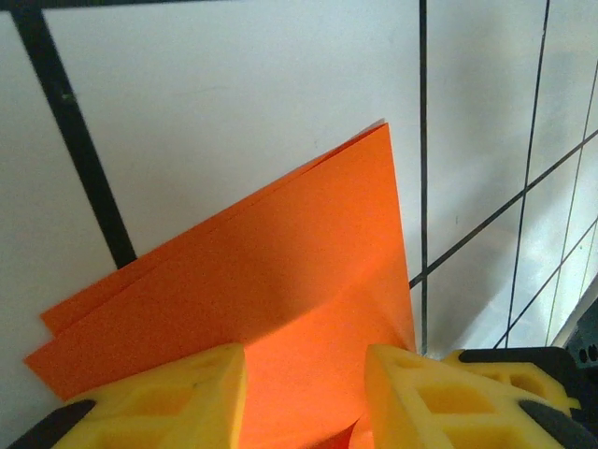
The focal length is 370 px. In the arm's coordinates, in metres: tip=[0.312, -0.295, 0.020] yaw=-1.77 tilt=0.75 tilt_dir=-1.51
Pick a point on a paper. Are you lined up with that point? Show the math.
Paper: pixel (280, 271)
Spot straight below the gripper: (279, 345)
Error right in the image: about 0.001 m
Error up in the image: about 0.022 m
Image right, in the arm's axes = (cos(yaw), sin(yaw)) = (cos(-1.77), sin(-1.77)) = (-0.198, -0.980)
Image up, in the arm's axes = (-sin(yaw), cos(yaw)) = (0.980, -0.198)
Move = error right * image right + error up * image up = 0.001 * (-0.198, -0.980) + 0.022 * (0.980, -0.198) = (0.021, -0.005) m
Target = tip + move = (0.312, -0.295) + (0.021, -0.005) = (0.333, -0.300) m
Length of the move = sqrt(0.021^2 + (-0.005)^2) = 0.022 m
Lined up (within 0.02 m)? 0.022 >= 0.02, so no
